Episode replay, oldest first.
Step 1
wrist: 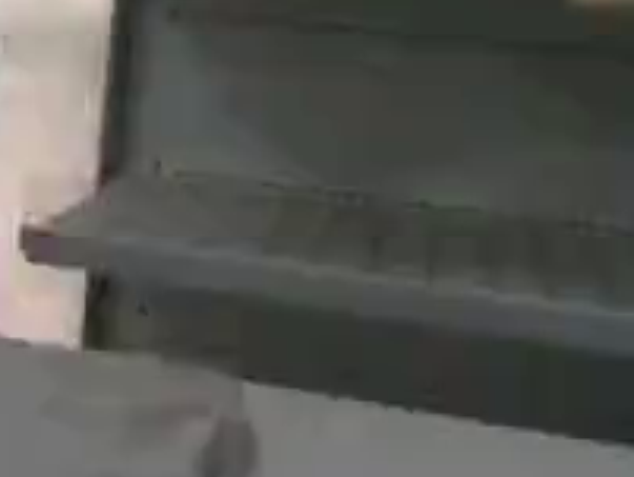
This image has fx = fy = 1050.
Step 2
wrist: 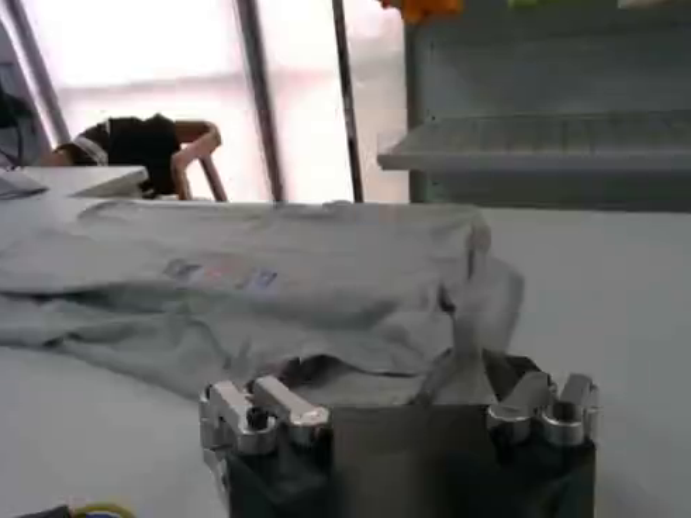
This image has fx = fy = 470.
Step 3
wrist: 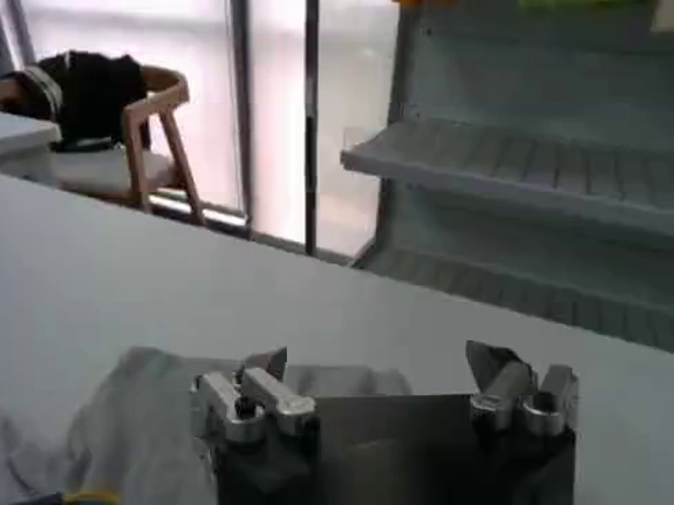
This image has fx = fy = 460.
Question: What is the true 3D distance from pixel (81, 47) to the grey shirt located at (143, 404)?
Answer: ~2.24 meters

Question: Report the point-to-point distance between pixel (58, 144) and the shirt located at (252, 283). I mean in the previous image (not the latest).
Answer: I get 2.47 meters.

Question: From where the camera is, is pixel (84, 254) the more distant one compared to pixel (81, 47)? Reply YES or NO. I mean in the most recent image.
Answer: NO.

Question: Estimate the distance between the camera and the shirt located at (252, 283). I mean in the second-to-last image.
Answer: Somewhere near 0.41 meters.

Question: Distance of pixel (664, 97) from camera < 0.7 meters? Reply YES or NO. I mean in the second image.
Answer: NO.

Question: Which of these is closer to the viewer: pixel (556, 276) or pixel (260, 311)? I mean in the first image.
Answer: Going with pixel (556, 276).

